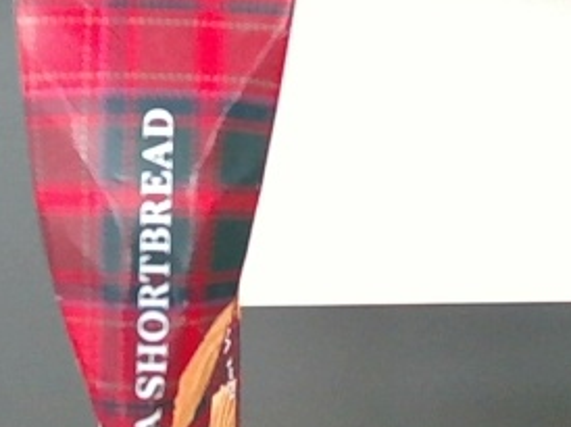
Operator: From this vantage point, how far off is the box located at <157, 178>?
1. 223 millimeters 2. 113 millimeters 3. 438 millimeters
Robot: 2. 113 millimeters
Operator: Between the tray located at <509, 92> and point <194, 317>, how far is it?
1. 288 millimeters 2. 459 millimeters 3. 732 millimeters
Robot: 2. 459 millimeters
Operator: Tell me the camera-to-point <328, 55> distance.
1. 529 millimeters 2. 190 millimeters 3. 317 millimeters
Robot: 1. 529 millimeters
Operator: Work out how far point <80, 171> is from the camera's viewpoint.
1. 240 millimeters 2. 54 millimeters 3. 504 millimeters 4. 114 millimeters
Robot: 4. 114 millimeters
